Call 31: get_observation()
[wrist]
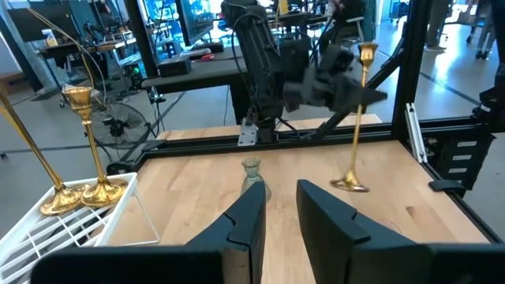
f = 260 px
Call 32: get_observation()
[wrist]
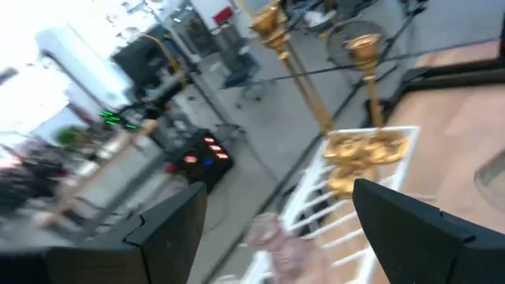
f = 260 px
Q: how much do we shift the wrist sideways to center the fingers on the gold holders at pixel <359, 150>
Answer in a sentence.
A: My estimate is 5.5 inches right.
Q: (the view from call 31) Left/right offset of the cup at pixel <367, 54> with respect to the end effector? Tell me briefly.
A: 7.1 inches right, approximately.
